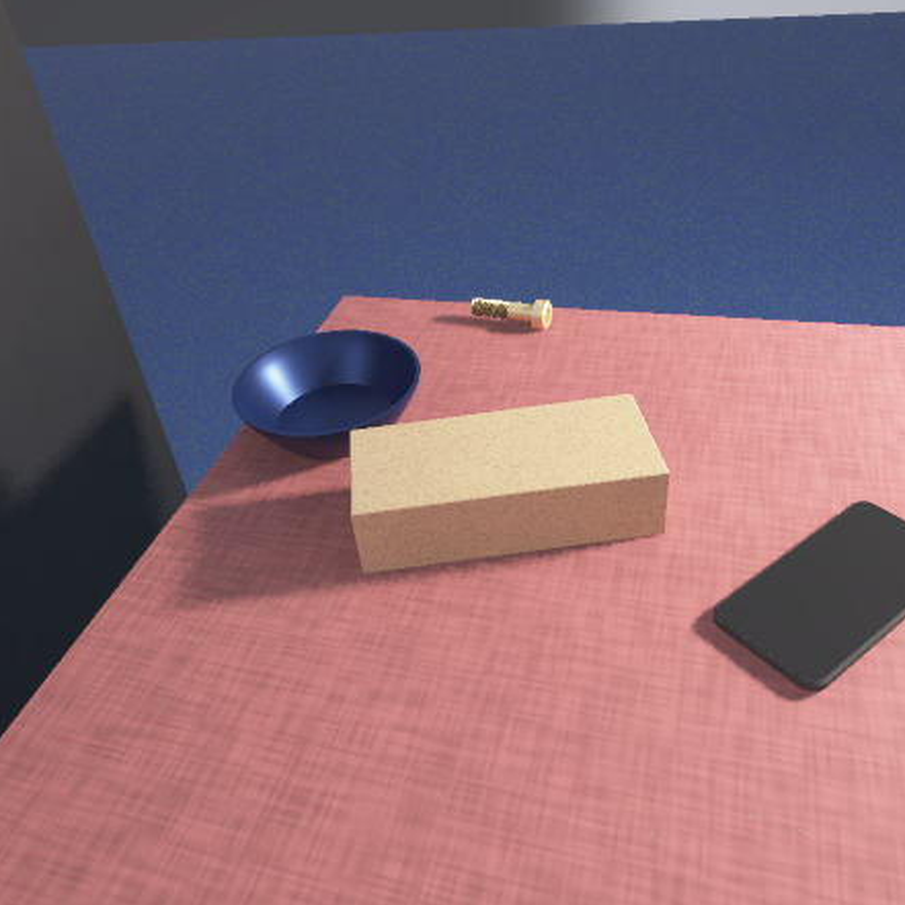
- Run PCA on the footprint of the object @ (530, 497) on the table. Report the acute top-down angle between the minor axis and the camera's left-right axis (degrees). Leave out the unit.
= 88
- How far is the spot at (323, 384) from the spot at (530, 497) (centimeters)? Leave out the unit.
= 25.0
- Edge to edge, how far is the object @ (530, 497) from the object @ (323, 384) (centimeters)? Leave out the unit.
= 0.9
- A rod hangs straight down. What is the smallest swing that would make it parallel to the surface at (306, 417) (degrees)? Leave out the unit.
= 90
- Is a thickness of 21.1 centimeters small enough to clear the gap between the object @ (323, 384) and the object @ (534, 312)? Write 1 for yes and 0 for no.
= 0
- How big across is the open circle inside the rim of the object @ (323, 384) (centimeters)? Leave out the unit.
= 13.4
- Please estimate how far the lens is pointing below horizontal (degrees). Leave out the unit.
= 38
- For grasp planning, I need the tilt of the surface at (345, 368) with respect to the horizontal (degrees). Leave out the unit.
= 54
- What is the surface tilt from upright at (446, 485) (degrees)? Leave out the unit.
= 90
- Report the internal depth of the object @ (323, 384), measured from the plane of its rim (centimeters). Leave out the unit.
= 3.6
